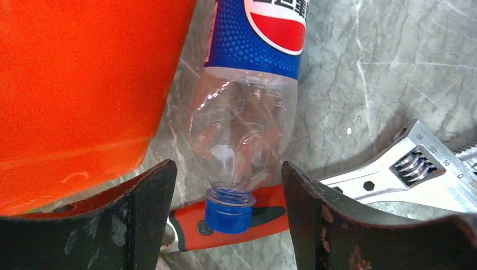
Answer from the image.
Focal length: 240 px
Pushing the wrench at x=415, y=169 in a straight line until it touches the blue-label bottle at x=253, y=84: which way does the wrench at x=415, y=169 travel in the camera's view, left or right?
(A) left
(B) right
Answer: A
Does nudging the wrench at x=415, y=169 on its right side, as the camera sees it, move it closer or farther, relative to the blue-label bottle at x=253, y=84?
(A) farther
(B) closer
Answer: B
